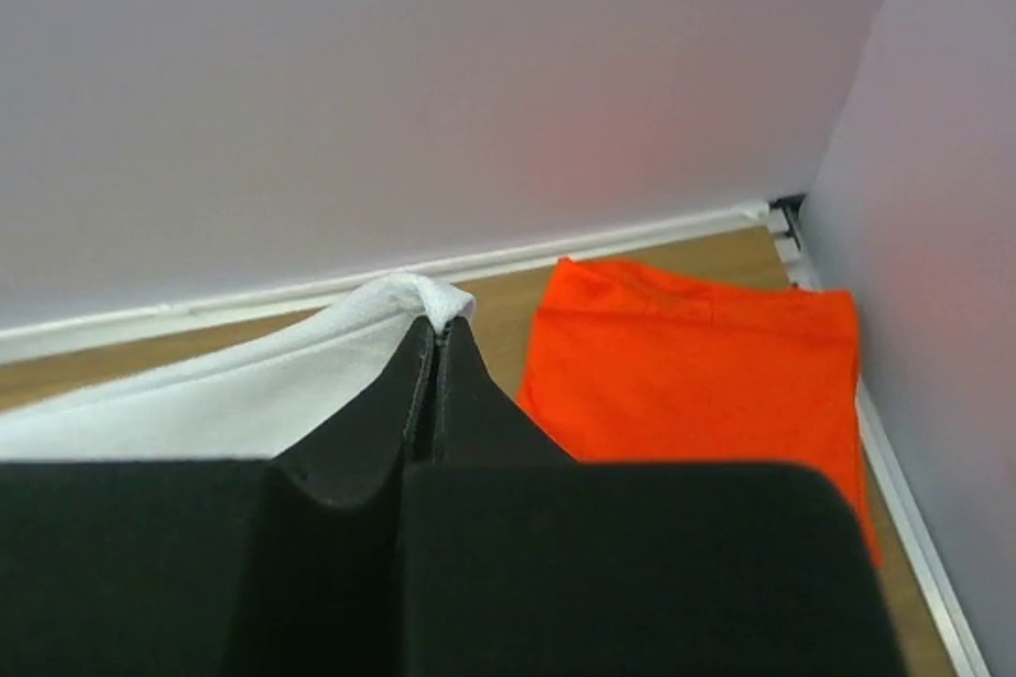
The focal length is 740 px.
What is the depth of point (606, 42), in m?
0.455
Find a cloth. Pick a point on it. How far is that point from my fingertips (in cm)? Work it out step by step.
Where the fingertips would meet: pixel (439, 334), depth ≈ 14.9 cm
Cloth: pixel (655, 364), depth ≈ 52.4 cm
Forward = object depth − fingertip depth = 52.4 − 14.9 = 37.5 cm
Right of the fingertips ≈ 13.8 cm
Down from the fingertips ≈ 7.2 cm
Total distance = √(forward² + right² + down²) = √(37.5² + 13.8² + 7.2²) = 40.6 cm
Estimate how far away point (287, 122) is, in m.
0.479
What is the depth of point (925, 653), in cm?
43.4
